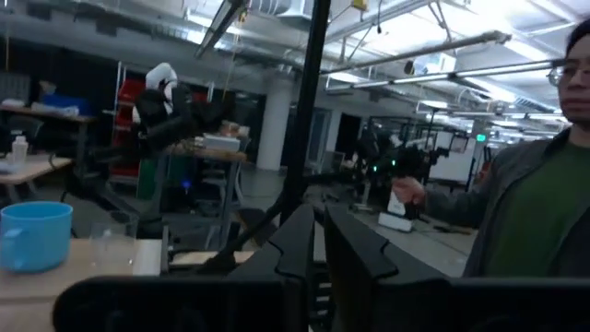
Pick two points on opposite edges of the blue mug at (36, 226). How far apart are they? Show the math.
Actual span ≈ 11.2 cm
Endpoints: (36, 202), (36, 271)
Apparent span = 271 - 202 = 69 px
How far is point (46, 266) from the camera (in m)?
0.460
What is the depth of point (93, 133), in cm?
371.2
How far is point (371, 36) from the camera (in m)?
4.131
